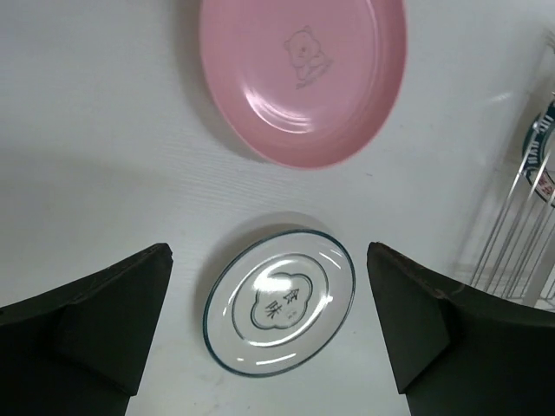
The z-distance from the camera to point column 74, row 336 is 83 millimeters.
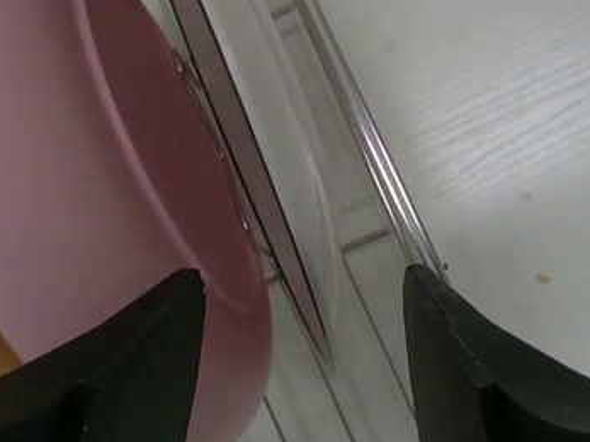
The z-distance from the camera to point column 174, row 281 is 133 millimeters.
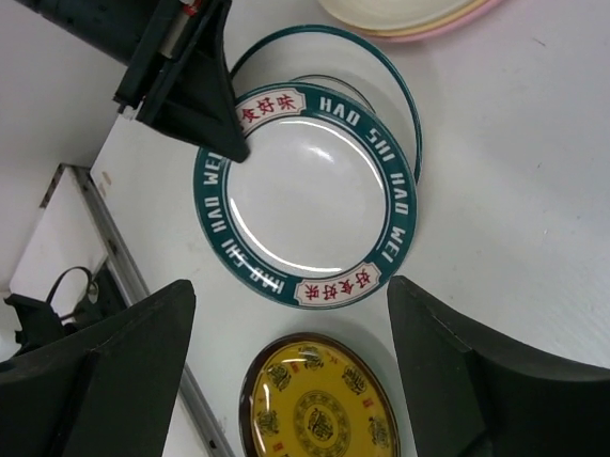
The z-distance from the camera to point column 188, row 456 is 433 millimeters.
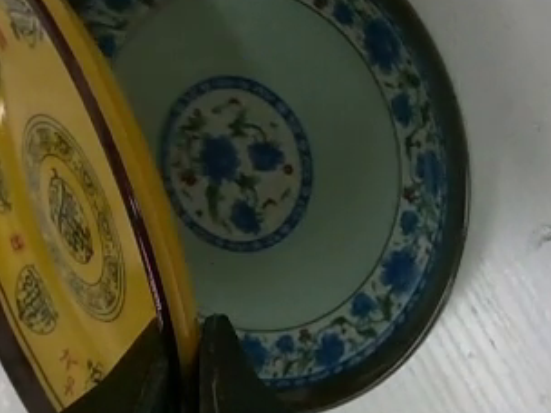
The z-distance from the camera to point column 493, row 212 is 189 millimeters.
